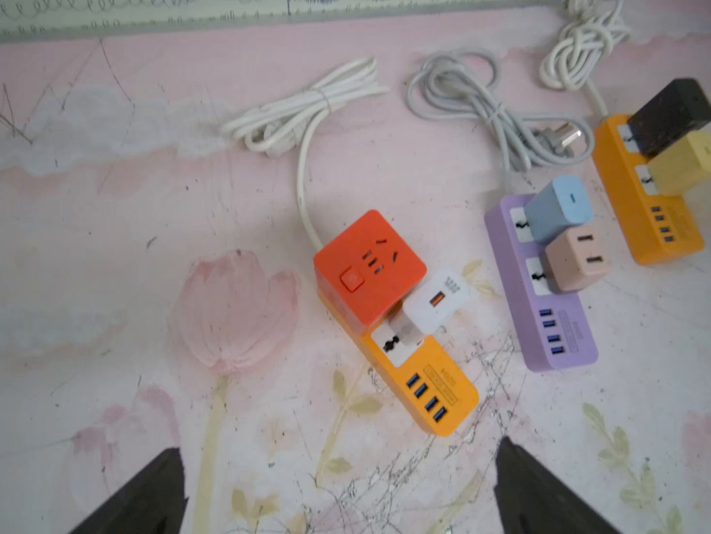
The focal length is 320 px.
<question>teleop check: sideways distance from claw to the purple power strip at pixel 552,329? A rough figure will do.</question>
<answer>18 centimetres right</answer>
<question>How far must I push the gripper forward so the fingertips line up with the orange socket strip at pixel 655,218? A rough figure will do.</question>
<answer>26 centimetres</answer>
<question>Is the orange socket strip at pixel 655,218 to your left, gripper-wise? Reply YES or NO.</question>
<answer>NO</answer>
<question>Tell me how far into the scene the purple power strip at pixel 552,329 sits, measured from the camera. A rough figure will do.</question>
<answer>28 centimetres</answer>
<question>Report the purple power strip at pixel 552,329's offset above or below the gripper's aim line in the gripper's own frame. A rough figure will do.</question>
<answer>7 centimetres down</answer>
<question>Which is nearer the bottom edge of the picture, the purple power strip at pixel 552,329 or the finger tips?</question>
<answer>the finger tips</answer>
